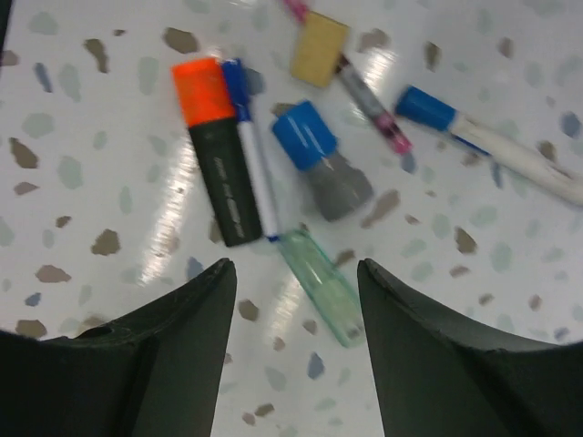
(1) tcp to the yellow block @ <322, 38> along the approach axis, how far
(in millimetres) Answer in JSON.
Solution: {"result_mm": 108}
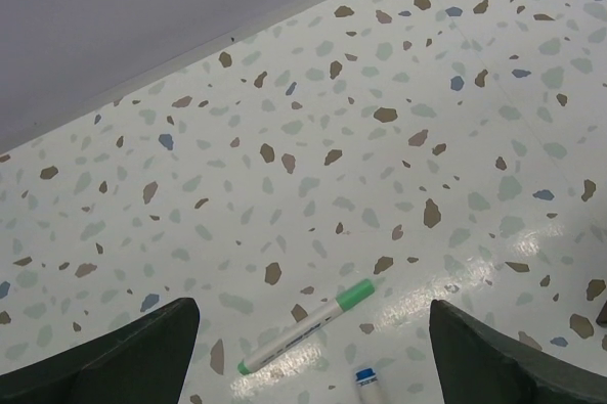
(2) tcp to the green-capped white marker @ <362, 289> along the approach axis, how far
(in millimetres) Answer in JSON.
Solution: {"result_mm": 99}
